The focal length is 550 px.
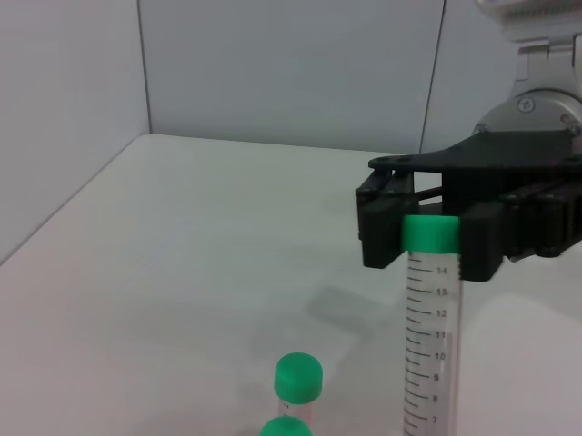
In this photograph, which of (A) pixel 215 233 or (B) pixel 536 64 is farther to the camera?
(A) pixel 215 233

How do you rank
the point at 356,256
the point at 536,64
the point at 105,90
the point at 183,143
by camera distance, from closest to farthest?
the point at 536,64 < the point at 356,256 < the point at 105,90 < the point at 183,143

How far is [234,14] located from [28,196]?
0.341 m

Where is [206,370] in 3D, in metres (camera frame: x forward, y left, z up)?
(0.400, 0.056, -0.108)

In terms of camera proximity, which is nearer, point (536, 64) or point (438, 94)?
point (536, 64)

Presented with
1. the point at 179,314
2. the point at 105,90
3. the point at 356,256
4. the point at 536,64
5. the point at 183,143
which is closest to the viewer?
the point at 536,64

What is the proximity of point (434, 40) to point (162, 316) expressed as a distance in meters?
0.478

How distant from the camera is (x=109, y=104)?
2.159ft

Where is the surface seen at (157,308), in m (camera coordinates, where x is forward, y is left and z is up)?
(0.455, 0.104, -0.072)

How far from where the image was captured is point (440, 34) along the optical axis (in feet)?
2.245

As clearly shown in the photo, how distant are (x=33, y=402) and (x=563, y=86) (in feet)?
1.225

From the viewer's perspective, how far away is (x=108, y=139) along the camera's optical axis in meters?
0.669

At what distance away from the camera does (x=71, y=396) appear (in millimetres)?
373

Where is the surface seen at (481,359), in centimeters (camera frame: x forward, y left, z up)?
(42.4, -14.9, -10.6)

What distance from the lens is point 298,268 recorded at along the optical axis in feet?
1.685

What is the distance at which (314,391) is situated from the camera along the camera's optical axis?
244 mm

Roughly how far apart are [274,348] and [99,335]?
13.3 cm

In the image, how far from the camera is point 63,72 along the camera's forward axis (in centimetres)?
55.1

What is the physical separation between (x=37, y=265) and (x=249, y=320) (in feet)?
0.661

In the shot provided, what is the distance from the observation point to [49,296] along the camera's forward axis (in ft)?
1.514

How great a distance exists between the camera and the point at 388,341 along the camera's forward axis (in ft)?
1.424

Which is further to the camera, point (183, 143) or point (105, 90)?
point (183, 143)

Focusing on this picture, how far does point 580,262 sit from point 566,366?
162mm
